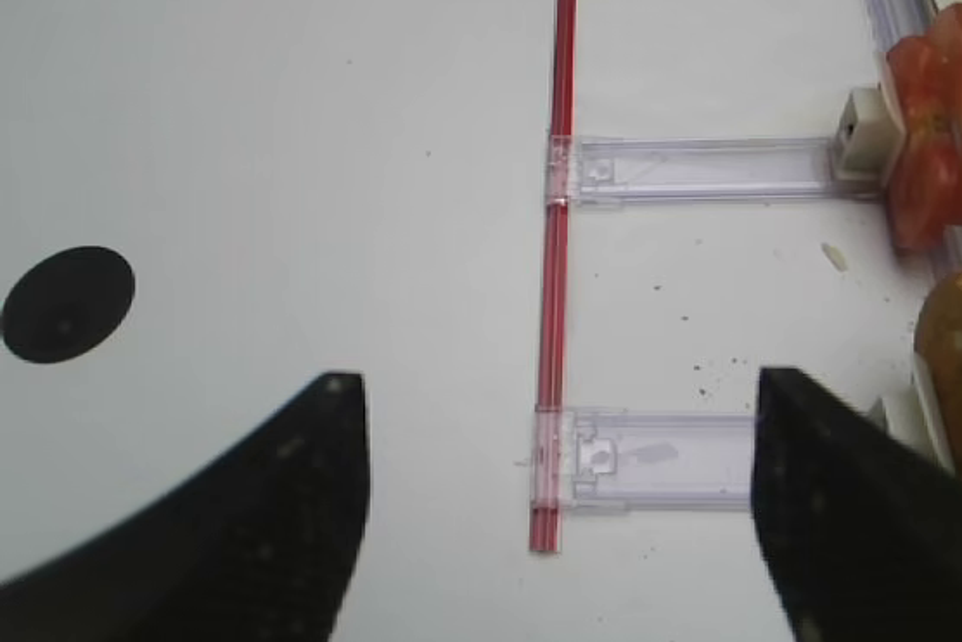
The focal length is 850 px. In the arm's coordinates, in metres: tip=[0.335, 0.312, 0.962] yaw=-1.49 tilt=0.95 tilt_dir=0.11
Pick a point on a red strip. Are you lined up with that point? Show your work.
Red strip: pixel (551, 346)
Spot straight below the gripper: (580, 638)
Error right in the picture ≈ -0.010 m
Error up in the picture ≈ 0.111 m
Picture right, in the arm's axes = (cos(yaw), sin(yaw)) = (cos(-1.49), sin(-1.49)) = (0.081, -0.997)
Picture up, in the arm's axes = (-sin(yaw), cos(yaw)) = (0.997, 0.081)
Move = error right × picture right + error up × picture up = -0.010 × (0.081, -0.997) + 0.111 × (0.997, 0.081) = (0.110, 0.019) m
Goal = tip + move = (0.335, 0.312) + (0.110, 0.019) = (0.445, 0.331) m
Length of the move = √(0.110² + 0.019²) = 0.112 m
Lined up (within 0.02 m)? 0.112 ≥ 0.02, so no
